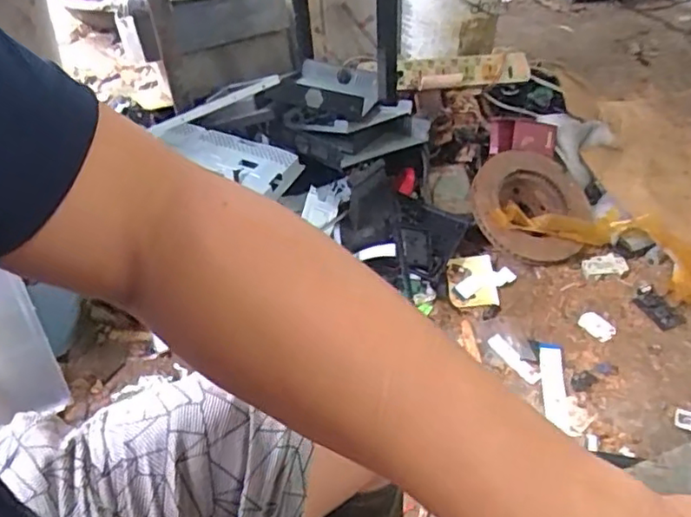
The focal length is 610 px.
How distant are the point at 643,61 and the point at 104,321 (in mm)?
1578

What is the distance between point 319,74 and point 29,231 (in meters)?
1.418

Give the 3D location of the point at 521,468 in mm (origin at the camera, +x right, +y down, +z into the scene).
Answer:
(58, 69, 201)

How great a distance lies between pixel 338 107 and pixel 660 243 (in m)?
0.684

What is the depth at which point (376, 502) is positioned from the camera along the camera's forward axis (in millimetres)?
526

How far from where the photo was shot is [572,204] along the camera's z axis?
4.244 feet

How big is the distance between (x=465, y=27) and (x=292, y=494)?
4.794ft

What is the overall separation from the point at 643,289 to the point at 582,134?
1.217 feet

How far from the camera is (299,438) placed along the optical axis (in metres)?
0.422

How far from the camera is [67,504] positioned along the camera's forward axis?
0.386 meters

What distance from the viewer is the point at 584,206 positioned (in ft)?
4.241

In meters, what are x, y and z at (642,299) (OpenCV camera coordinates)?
(0.548, 0.076, 1.127)

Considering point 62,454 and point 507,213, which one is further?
point 507,213

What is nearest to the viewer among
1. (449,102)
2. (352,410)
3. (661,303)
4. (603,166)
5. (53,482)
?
(352,410)

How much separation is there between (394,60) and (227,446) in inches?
47.48

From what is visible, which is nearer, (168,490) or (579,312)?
(168,490)

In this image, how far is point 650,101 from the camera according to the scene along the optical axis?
1.578 m

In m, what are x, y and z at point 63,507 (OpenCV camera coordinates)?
(-0.177, 0.157, 0.385)

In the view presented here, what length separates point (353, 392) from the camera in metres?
0.222

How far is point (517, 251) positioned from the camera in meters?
1.171

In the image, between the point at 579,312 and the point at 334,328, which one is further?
the point at 579,312

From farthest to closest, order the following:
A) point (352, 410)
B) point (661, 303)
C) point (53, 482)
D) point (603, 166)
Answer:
point (603, 166) → point (661, 303) → point (53, 482) → point (352, 410)

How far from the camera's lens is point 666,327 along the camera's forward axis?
109.1cm
